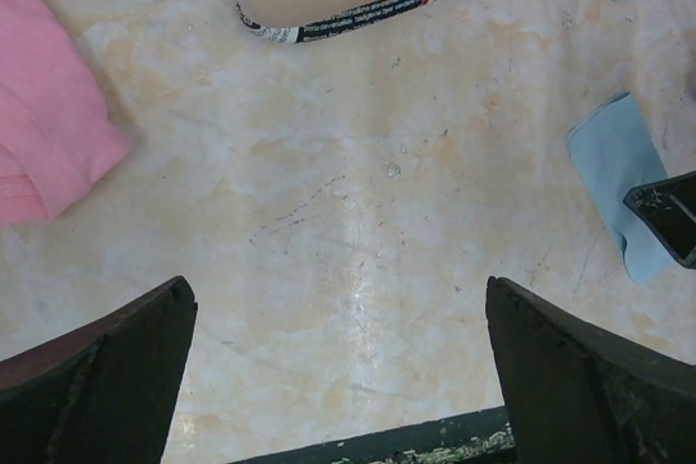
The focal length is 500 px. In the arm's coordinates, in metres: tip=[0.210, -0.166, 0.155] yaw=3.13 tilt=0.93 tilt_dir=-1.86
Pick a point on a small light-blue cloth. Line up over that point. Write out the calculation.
Small light-blue cloth: pixel (613, 152)
Spot straight below the gripper: (259, 263)
Gap right in the image ≈ 0.260 m
Gap up in the image ≈ 0.074 m
Image right, in the arm's axes = (cos(yaw), sin(yaw)) = (cos(3.13), sin(3.13)) = (-1.000, 0.012)
Image up, in the arm's axes = (-sin(yaw), cos(yaw)) = (-0.012, -1.000)
Move = gap right × image right + gap up × image up = 0.260 × (-1.000, 0.012) + 0.074 × (-0.012, -1.000) = (-0.261, -0.071) m
Target = tip + move = (0.210, -0.166) + (-0.261, -0.071) = (-0.051, -0.237) m
Distance to move = √((-0.261)² + (-0.071)²) = 0.270 m
Lined up before the move (within 0.02 m)? 0.270 ≥ 0.02, so no
